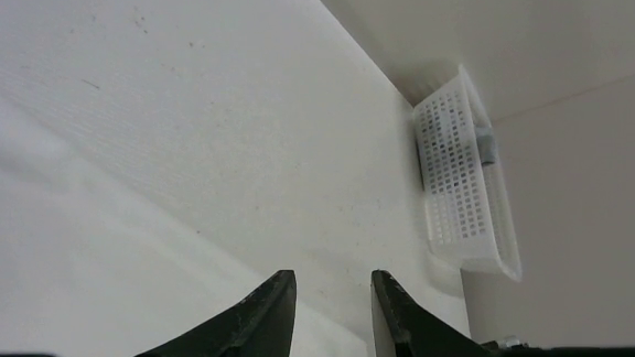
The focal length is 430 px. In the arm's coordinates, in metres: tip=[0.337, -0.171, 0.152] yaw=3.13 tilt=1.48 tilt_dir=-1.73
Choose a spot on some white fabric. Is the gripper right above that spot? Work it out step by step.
White fabric: at (106, 278)
Where the gripper would land: (97, 336)
Gap right in the image ≈ -0.005 m (measured parallel to the ground, though from here the point appears right of the landing spot)
Gap up in the image ≈ 0.029 m
Image right, in the arm's axes = (cos(yaw), sin(yaw)) = (cos(3.13), sin(3.13)) = (-1.000, 0.012)
Image up, in the arm's axes = (-sin(yaw), cos(yaw)) = (-0.012, -1.000)
Move = gap right × image right + gap up × image up = -0.005 × (-1.000, 0.012) + 0.029 × (-0.012, -1.000) = (0.005, -0.029) m
Target = tip + move = (0.337, -0.171) + (0.005, -0.029) = (0.342, -0.200) m
Length of the move = √(0.005² + (-0.029)²) = 0.029 m
Lined up (within 0.02 m)? 0.029 ≥ 0.02, so no
